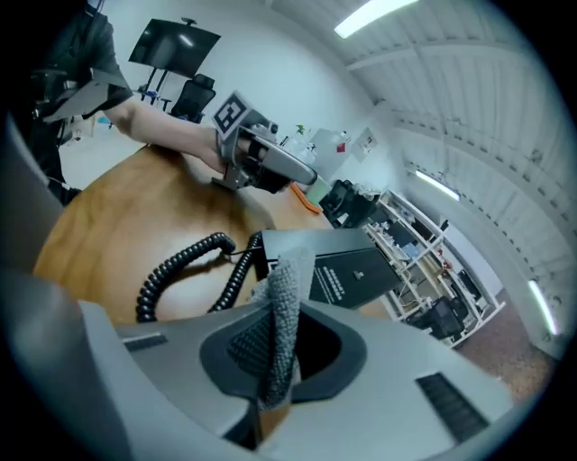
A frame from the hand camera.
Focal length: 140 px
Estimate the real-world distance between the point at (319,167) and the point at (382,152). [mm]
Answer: Estimated: 1602 millimeters.
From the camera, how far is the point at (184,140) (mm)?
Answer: It's roughly 184 millimeters from the lens.
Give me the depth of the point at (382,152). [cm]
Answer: Its depth is about 236.9 centimeters.
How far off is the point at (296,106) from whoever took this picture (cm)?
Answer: About 176.3 centimeters.
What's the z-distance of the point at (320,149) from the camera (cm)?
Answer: Looks like 203.1 centimeters.
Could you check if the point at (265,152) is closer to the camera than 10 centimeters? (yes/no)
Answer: No
